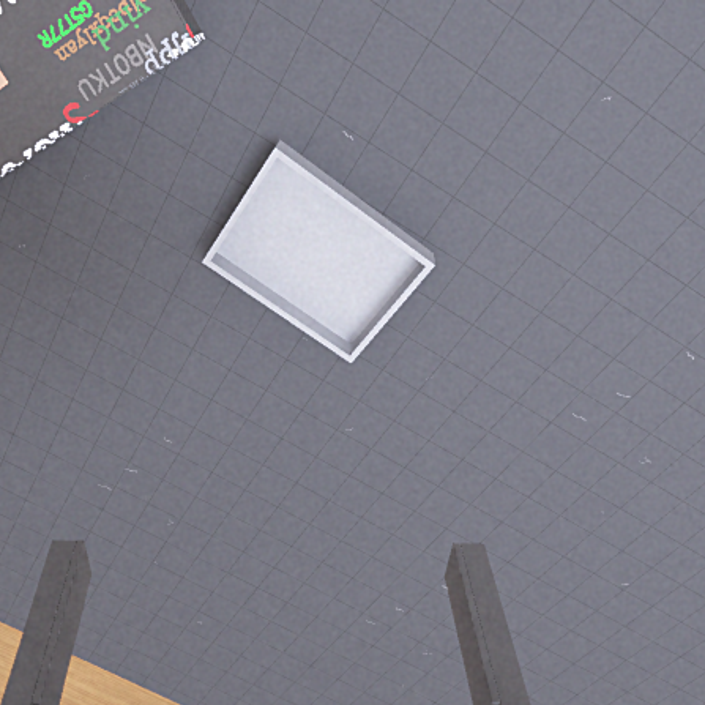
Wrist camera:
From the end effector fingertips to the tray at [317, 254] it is 25.1 cm.
